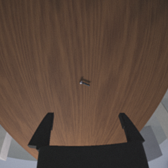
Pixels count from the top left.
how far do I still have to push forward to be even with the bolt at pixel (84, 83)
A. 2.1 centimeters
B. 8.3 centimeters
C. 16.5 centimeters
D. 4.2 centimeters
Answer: B
